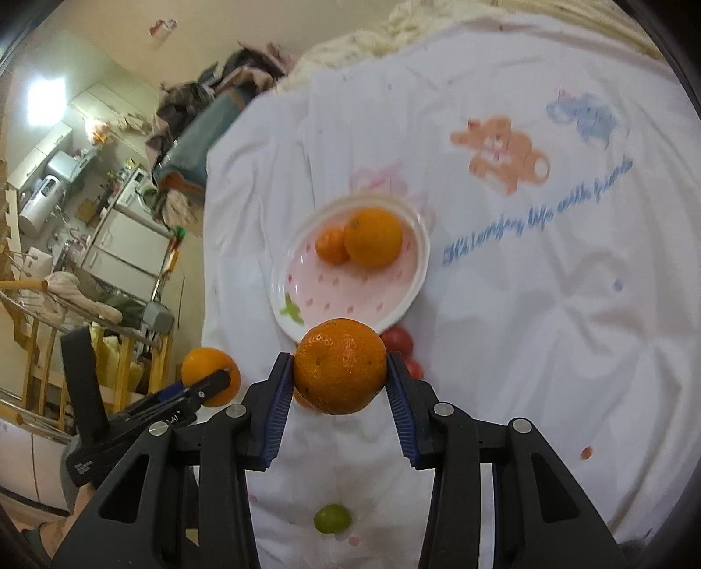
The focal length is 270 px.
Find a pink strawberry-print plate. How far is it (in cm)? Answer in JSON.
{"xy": [310, 291], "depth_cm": 33.5}
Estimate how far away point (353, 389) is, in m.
0.100
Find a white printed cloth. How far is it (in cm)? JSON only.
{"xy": [543, 149], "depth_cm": 21.3}
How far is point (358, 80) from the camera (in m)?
0.494
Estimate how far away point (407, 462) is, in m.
0.188
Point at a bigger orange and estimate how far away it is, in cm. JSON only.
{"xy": [341, 356], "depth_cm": 10.2}
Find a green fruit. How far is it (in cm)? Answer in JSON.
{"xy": [332, 518], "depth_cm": 17.2}
